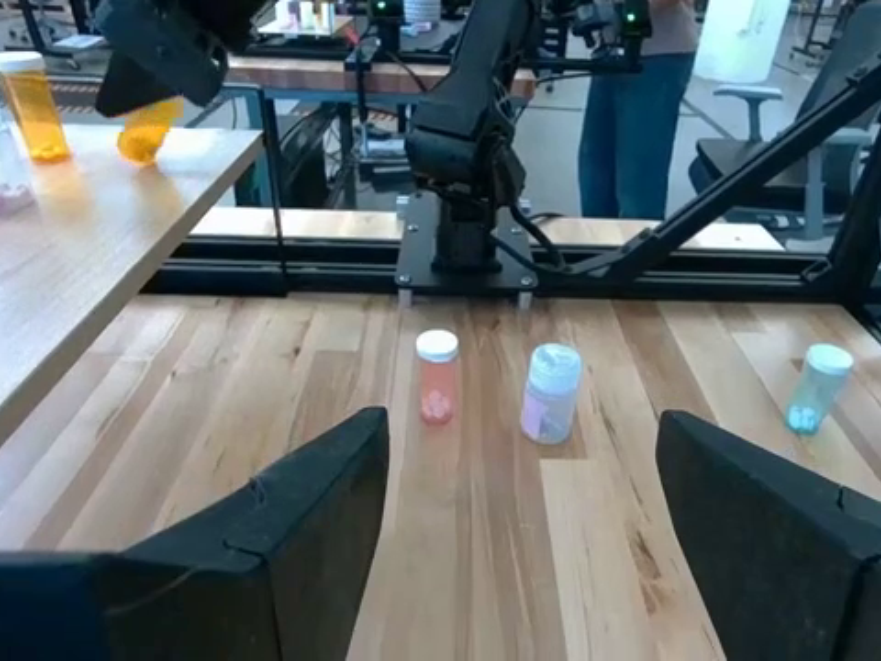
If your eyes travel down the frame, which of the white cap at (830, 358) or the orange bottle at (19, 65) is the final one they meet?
the white cap
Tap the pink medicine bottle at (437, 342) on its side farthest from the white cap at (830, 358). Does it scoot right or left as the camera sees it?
right
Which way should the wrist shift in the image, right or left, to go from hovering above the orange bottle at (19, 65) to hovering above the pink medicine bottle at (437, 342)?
right
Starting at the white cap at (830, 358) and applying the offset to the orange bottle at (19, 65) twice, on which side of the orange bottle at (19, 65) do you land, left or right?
left
